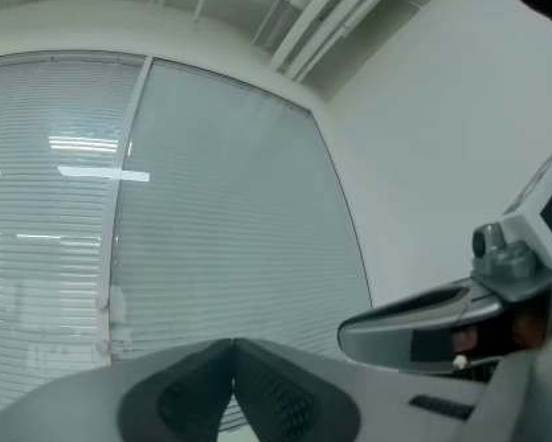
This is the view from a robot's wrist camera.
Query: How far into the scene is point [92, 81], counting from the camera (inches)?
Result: 21.8 inches from the camera.
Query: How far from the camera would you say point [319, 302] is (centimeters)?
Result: The depth is 73.4 centimeters.
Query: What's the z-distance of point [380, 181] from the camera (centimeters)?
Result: Somewhere near 114.5 centimeters.
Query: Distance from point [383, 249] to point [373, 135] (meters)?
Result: 0.730 meters or so.
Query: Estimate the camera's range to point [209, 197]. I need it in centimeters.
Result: Somewhere near 64.5 centimeters.
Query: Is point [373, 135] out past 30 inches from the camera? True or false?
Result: True
